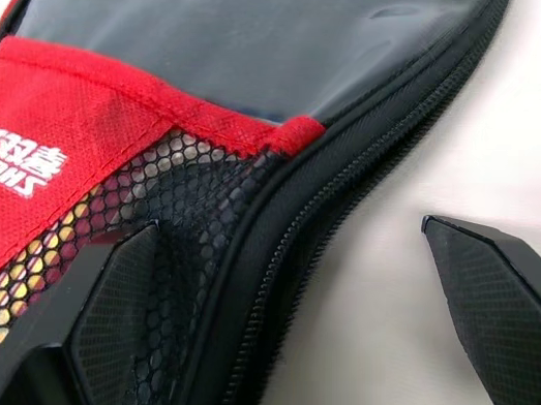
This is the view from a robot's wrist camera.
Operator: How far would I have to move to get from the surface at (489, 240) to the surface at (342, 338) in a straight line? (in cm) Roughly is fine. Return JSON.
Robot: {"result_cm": 4}
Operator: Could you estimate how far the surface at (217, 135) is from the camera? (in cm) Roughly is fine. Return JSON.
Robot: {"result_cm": 10}
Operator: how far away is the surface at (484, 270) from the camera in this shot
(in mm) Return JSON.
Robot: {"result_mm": 80}
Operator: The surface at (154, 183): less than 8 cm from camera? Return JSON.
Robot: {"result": false}
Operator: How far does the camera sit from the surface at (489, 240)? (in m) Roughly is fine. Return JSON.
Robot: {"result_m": 0.08}
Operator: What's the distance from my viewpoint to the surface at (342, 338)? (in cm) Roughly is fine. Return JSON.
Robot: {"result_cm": 10}
